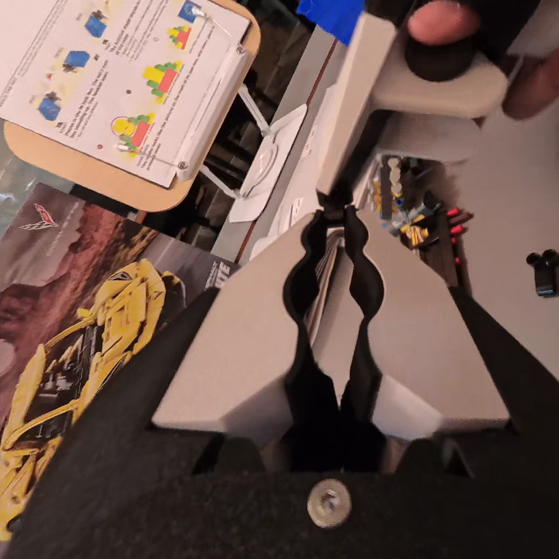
How far is the point at (234, 214) located from the point at (512, 372)? (in cm) No need to be exact.
=> 65 cm.
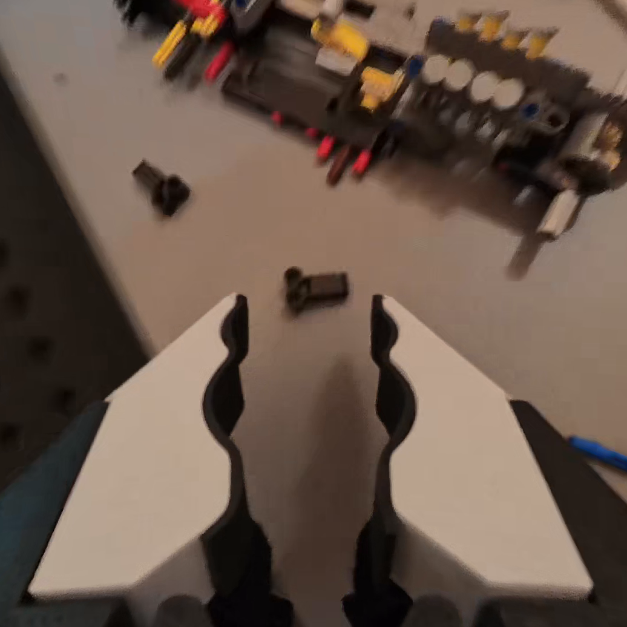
How far is the point at (131, 279) located from the point at (358, 464)? (in cm) No need to be exact.
=> 12 cm.
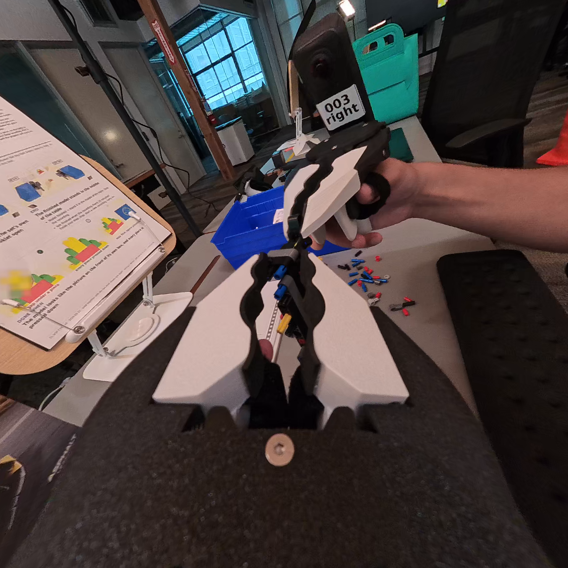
How far is the point at (566, 82) located from the point at (59, 161)? (in cm) No need to be exact.
=> 452 cm.
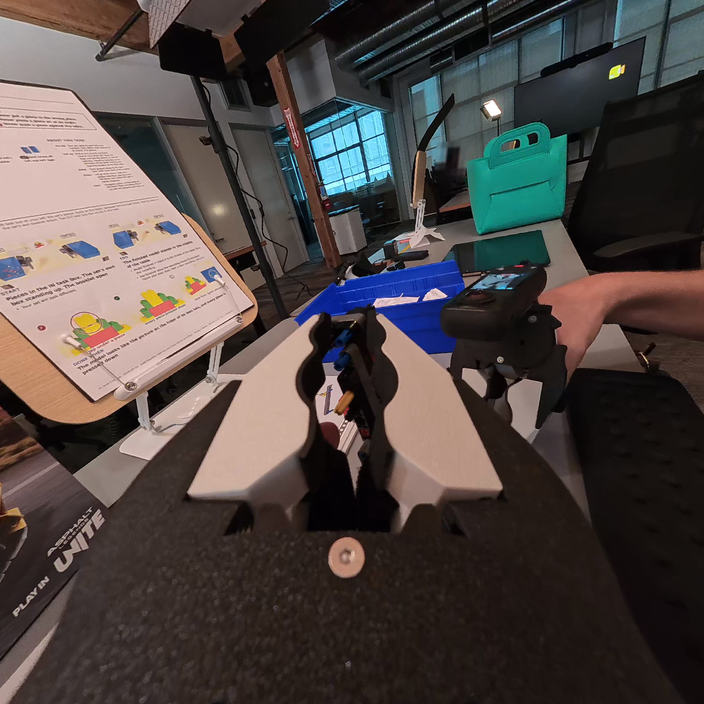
How far is the point at (662, 257) located from the point at (623, 415)? (in cm) No need to be exact.
=> 79 cm.
